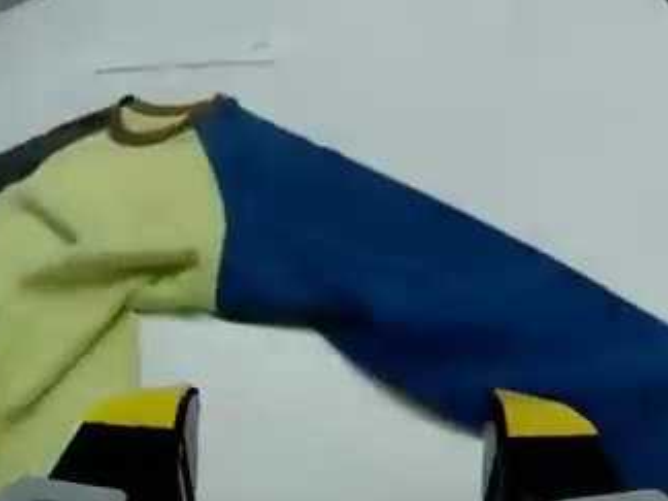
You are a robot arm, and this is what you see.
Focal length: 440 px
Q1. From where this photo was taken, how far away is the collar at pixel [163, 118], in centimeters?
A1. The depth is 37.1 centimeters.

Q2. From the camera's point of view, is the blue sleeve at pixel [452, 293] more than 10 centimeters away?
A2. Yes.

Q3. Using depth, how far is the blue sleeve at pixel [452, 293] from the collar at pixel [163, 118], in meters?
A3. About 0.302 meters apart.

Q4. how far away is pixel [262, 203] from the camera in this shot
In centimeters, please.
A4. About 28.2 centimeters from the camera.

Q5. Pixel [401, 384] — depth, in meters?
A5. Roughly 0.202 meters from the viewpoint.

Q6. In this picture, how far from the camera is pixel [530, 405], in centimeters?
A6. Close to 9.3 centimeters.

